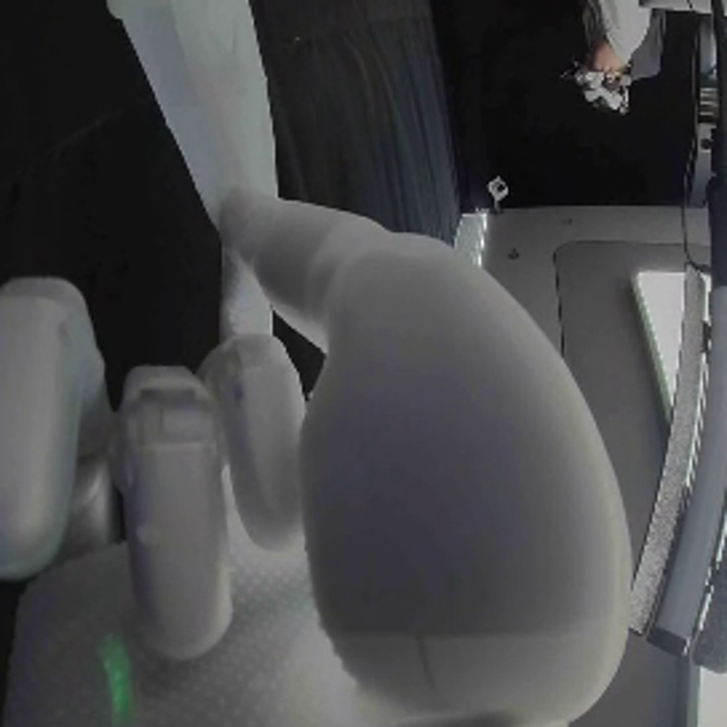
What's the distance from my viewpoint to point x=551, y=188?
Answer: 2.39 m
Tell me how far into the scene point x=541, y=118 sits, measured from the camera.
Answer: 2.13 m
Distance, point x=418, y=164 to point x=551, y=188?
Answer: 1.38 m
